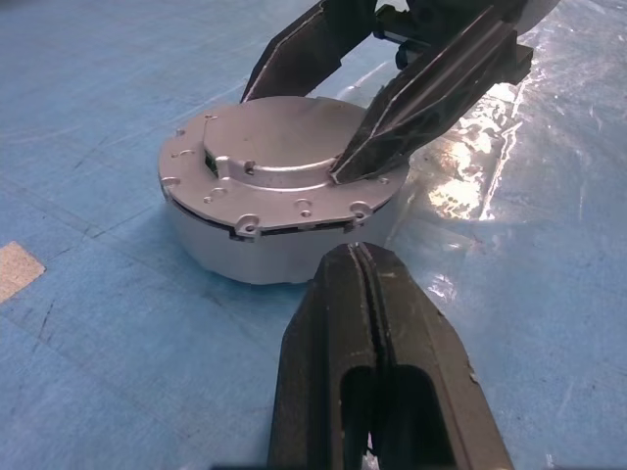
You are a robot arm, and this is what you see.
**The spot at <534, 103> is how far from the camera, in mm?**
The distance between the lens and the spot at <534, 103> is 272 mm.

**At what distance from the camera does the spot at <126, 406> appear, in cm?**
The spot at <126, 406> has a depth from the camera of 11.2 cm.

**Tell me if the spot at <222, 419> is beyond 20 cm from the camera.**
No

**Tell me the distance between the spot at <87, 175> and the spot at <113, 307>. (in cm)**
As the crow flies, the spot at <87, 175> to the spot at <113, 307> is 8.6 cm.

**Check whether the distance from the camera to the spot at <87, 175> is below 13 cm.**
No

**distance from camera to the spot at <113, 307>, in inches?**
The spot at <113, 307> sits 5.4 in from the camera.

